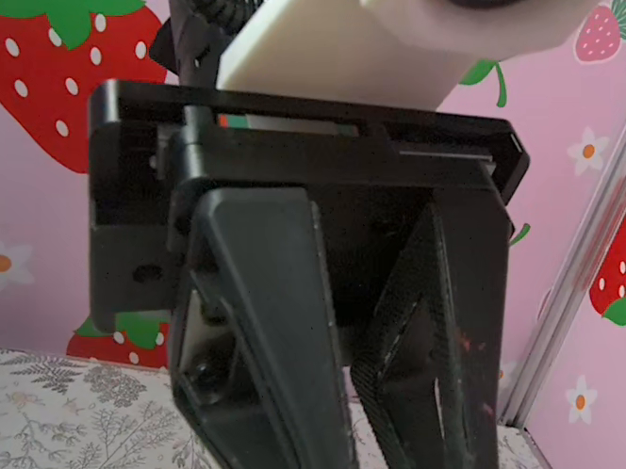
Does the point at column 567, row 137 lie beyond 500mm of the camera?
Yes
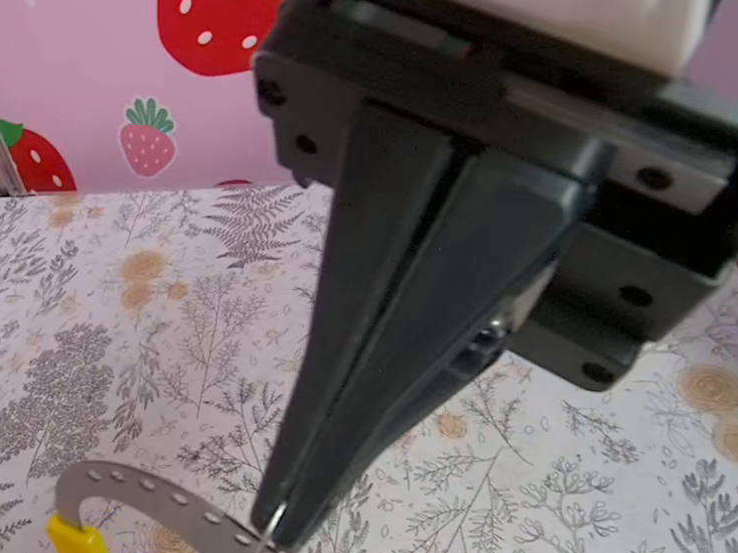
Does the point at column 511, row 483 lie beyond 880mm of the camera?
No
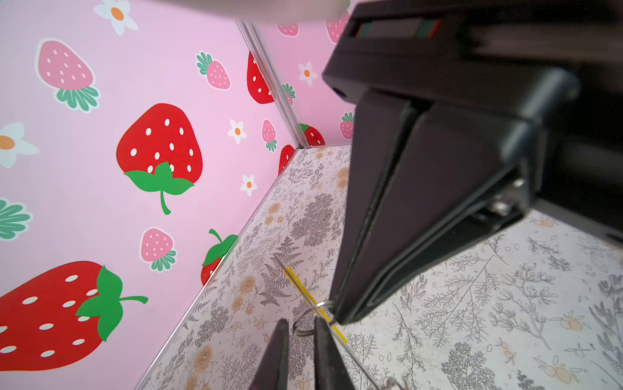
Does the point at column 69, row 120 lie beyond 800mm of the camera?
No
